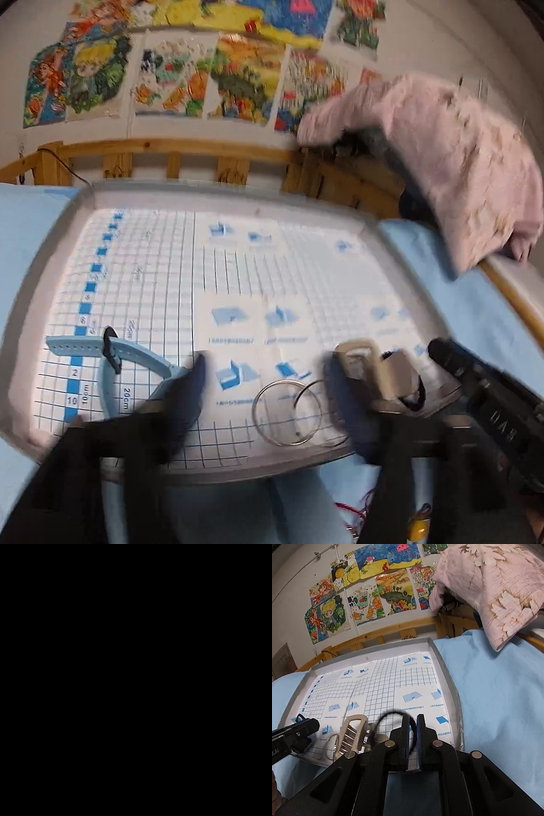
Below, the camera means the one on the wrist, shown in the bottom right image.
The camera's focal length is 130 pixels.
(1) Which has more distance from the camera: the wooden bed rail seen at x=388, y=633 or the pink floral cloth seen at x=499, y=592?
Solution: wooden bed rail
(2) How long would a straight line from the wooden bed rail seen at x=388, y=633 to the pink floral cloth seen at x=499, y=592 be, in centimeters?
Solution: 87.5
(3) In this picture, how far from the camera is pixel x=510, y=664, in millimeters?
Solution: 146
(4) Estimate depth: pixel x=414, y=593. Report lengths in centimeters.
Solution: 81.8
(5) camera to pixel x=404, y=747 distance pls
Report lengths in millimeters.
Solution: 77
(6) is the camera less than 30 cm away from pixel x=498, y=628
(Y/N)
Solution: Y
